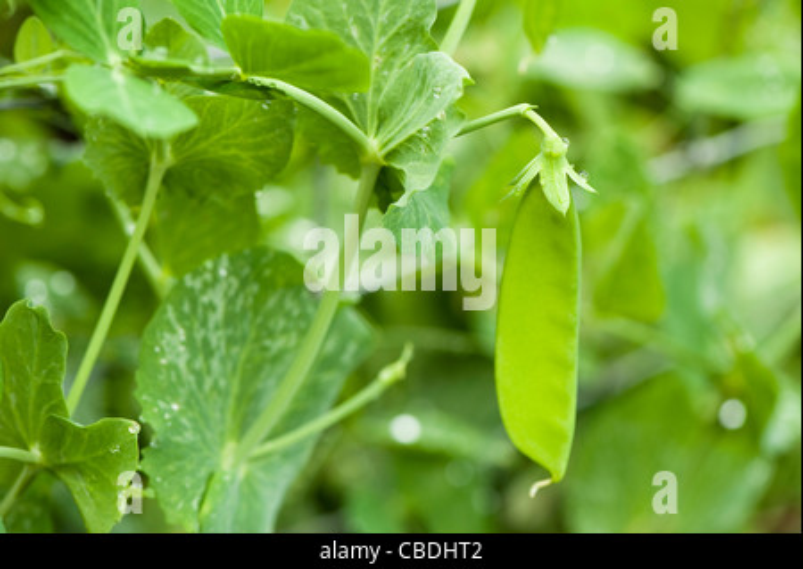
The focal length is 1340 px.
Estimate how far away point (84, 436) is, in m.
0.311
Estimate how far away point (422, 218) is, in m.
0.308
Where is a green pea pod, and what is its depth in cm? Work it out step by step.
Location: (539, 334)
Edges: (539, 195), (554, 480)
Apparent size = √((554 - 539)² + (480 - 195)²) = 285 px
Physical size ≈ 6.8 cm
Depth = focal length · physical size / apparent size = 1340 · 6.8 / 285 = 32.0 cm
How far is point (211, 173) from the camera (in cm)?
34.2
